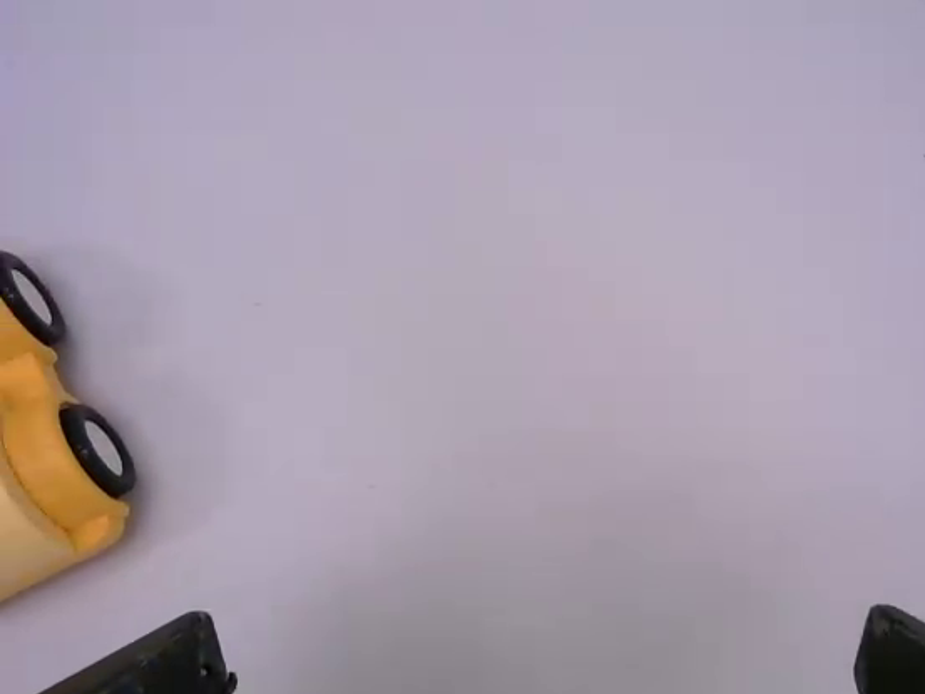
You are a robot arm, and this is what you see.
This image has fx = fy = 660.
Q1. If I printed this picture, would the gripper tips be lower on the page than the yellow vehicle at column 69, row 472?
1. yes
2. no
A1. 1

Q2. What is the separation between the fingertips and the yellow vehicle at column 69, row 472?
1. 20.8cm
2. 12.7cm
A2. 2

